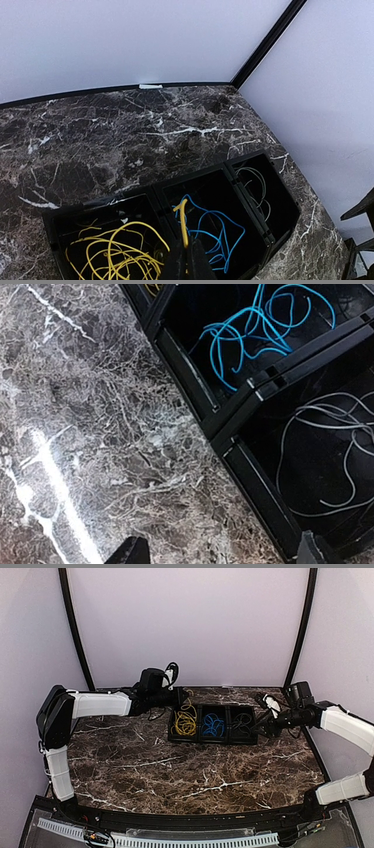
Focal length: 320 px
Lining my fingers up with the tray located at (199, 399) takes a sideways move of 18mm left.
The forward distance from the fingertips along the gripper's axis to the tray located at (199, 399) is 158mm.
